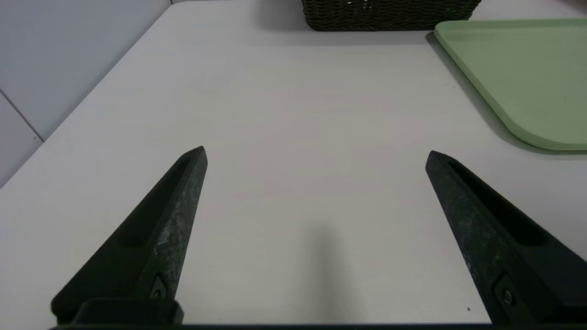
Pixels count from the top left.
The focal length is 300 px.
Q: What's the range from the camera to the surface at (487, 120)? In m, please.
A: ~0.284 m
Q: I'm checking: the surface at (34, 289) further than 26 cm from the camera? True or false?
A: false
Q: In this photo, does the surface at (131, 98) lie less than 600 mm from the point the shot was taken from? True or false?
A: true
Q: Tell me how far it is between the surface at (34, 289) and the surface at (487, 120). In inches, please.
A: ~15.1 in
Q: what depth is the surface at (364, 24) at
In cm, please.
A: ~42.5 cm
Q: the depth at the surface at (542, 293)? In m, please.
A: ~0.064 m
